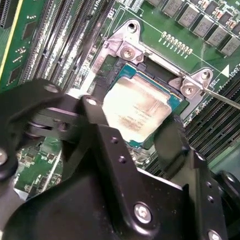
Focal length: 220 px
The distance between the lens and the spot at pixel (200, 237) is 6.5 cm.
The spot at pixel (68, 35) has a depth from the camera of 13.1 cm.
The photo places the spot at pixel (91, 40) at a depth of 13.3 cm.
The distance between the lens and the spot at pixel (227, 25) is 12.4 cm.
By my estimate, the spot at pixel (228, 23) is 12.4 cm from the camera.
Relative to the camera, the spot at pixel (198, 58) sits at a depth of 13.6 cm.
